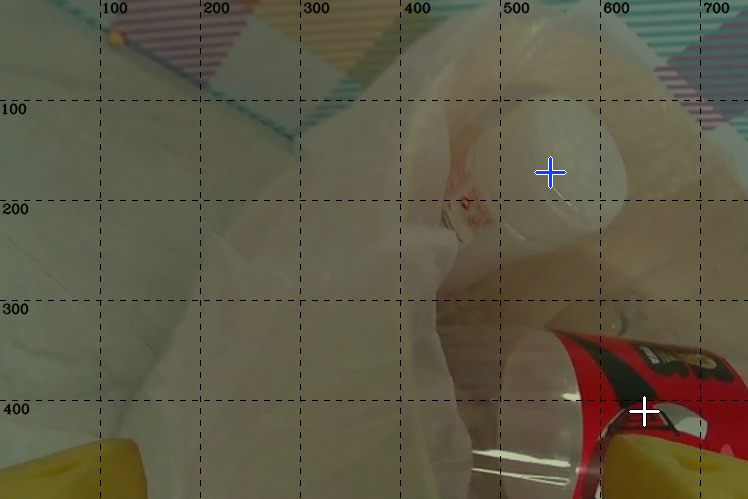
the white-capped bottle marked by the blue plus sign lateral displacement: 6.5cm to the right.
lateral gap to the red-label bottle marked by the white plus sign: 8.4cm to the right.
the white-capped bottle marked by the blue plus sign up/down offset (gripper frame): 1.0cm up.
